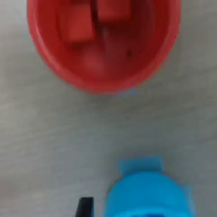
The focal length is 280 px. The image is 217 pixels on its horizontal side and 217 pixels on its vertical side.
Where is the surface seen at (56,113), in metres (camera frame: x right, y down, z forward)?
(-0.051, 0.005, 0.269)

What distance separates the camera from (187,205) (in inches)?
9.33

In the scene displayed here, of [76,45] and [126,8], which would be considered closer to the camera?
[126,8]

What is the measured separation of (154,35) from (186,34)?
39mm

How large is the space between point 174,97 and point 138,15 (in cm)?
8.1

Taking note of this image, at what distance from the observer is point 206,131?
26.4cm

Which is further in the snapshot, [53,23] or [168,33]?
[53,23]

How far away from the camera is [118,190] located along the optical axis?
0.837 feet

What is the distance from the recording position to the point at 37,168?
285 millimetres

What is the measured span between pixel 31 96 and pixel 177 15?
15.8 cm

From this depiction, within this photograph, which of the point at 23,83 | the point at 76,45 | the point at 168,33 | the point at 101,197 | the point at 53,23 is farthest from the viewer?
the point at 101,197

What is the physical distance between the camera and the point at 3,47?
0.844 feet

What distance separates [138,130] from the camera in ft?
0.880

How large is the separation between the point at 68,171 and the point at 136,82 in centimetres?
14.4

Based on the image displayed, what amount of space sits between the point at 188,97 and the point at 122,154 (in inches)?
3.33

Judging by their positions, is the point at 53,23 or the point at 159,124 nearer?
the point at 53,23

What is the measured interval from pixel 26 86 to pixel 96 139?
83mm

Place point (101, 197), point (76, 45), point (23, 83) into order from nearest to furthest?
1. point (76, 45)
2. point (23, 83)
3. point (101, 197)

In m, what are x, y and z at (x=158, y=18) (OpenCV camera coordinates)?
(0.038, -0.068, 0.211)

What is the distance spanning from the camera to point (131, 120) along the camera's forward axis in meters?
0.266

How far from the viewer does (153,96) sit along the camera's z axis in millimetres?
259

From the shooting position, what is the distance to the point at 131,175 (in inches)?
10.80

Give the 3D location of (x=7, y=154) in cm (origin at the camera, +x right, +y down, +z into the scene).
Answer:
(-10.2, 4.6, 28.3)
